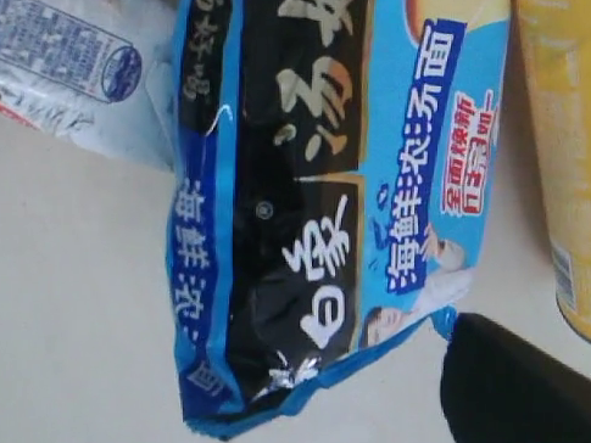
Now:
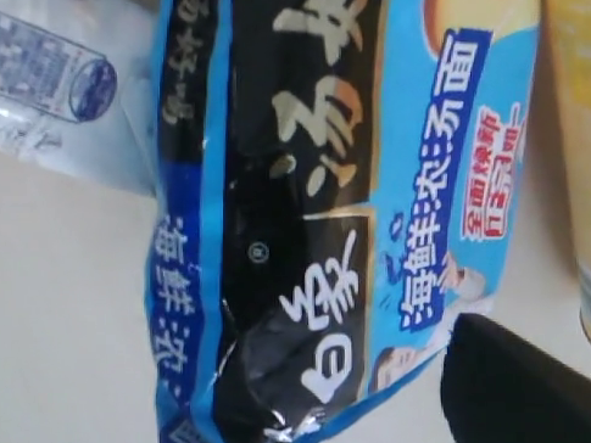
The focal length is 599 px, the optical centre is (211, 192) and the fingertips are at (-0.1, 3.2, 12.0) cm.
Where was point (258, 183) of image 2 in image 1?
[264, 148]
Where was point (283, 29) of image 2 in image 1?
[286, 15]
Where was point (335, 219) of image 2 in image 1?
[329, 183]
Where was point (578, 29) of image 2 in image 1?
[543, 22]
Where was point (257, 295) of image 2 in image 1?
[263, 247]
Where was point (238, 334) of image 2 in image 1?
[246, 281]
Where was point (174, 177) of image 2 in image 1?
[193, 145]
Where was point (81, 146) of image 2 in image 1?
[110, 124]
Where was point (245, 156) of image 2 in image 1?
[253, 124]
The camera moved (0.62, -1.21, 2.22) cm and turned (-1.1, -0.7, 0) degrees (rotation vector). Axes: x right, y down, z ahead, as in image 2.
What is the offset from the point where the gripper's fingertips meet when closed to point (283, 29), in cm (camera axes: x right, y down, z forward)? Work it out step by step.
In image 1: (286, 15)
Lens distortion: small
With the camera's turn undone = (286, 15) rotated by (1.1, 0.7, 0) degrees = (294, 2)
Disparity in y = 2 - 29 = -27 px
Pixels from centre = 2 - 192 = -190 px
Depth = (focal length · move down - pixels from centre · move ahead) / disparity = (599 · (-1.21) - (-190) · 2.22) / (-27) = (-724.79 - (-421.8)) / (-27) = -302.99 / (-27) = 11.2 cm
Right of the camera = (x - centre x) · depth / focal length = (283 - 211) · 11.2 / 599 = 1.3 cm
Down from the camera = (y - centre y) · depth / focal length = (29 - 192) · 11.2 / 599 = -3.0 cm
From the fingertips = (right, down, depth) - fingertips = (1.3, -3.0, 11.2) - (-0.1, 3.2, 12.0) = (1.4, -6.2, -0.8) cm
Between the fingers? no
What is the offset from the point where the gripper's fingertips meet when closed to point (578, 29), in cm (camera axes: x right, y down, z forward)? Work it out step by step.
In image 1: (543, 22)
Lens distortion: small
With the camera's turn undone = (543, 22) rotated by (1.1, 0.7, 0) degrees = (555, 8)
Disparity in x = 555 - 578 = -23 px
Pixels from centre = 555 - 211 = 344 px
Depth = (focal length · move right - pixels from centre · move ahead) / disparity = (599 · 0.62 - 344 · 2.22) / (-23) = (371.38 - 763.68) / (-23) = -392.3 / (-23) = 17.1 cm
Right of the camera ≈ 10.3 cm
Down from the camera ≈ -4.6 cm
From the fingertips = (right, down, depth) - fingertips = (10.3, -4.6, 17.1) - (-0.1, 3.2, 12.0) = (10.4, -7.8, 5.1) cm
Between the fingers? no
